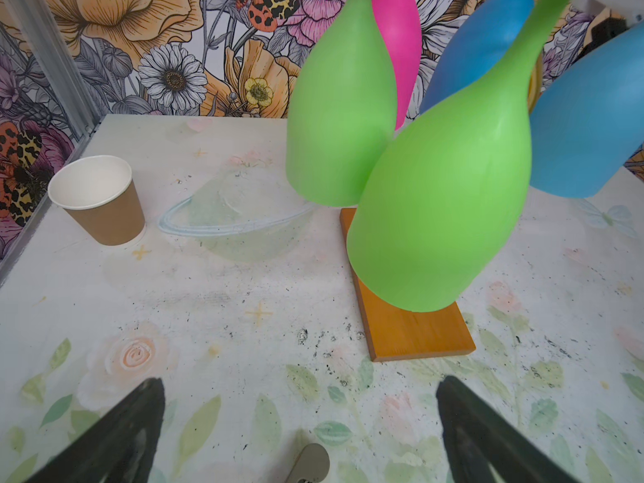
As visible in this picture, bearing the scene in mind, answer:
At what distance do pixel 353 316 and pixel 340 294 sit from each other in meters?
0.033

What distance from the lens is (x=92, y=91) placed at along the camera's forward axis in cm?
53.1

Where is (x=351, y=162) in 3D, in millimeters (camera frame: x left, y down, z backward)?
(-18, -49, -188)

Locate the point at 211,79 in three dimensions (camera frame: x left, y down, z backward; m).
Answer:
(0.228, -0.309, -0.553)

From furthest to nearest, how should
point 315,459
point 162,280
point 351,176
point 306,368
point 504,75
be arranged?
point 162,280 → point 306,368 → point 315,459 → point 351,176 → point 504,75

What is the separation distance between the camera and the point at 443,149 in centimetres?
12.0

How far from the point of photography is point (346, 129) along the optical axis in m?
0.173

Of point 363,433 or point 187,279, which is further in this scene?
point 187,279

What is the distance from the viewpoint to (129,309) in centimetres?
32.3

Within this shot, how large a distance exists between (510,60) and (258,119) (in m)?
0.563

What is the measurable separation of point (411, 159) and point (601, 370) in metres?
0.419

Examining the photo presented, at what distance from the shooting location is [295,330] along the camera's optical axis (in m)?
0.339

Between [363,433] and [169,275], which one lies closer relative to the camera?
[363,433]

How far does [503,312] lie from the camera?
39.6 cm

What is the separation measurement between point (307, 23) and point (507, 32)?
38.9 centimetres

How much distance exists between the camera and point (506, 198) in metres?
0.124

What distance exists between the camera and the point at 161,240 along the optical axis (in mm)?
385

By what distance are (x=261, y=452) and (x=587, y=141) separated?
0.368 metres

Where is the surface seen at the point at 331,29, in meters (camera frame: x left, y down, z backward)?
(-0.005, -0.115, -0.161)

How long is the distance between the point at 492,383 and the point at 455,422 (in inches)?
11.96

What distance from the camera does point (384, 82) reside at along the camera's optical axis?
0.171 meters

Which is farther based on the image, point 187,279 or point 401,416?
point 187,279

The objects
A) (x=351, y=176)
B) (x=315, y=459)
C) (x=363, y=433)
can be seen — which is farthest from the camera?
(x=363, y=433)
